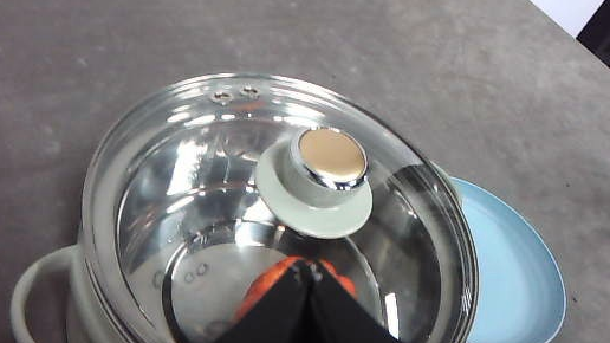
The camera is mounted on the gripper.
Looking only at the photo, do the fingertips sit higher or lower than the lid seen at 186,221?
lower
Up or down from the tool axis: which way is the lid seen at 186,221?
down
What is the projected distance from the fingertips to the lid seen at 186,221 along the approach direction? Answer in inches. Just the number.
8.2
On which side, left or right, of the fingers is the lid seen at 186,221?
left
